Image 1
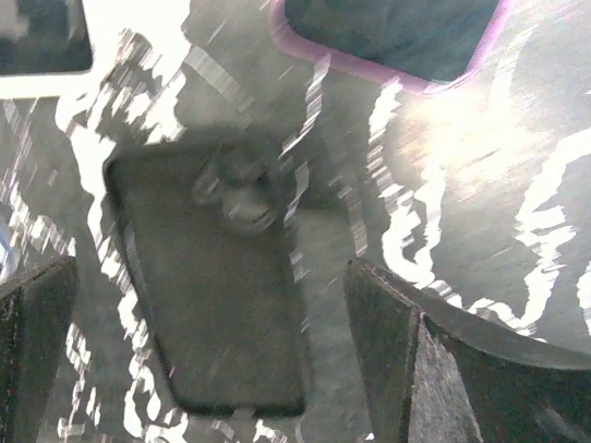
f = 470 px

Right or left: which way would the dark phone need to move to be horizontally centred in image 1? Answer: right
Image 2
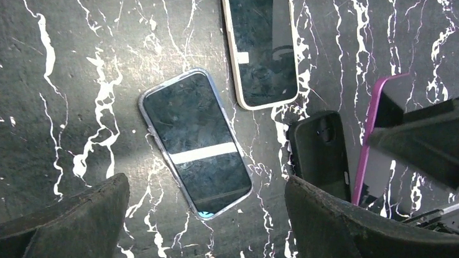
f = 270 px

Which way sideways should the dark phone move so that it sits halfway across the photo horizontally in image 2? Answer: left
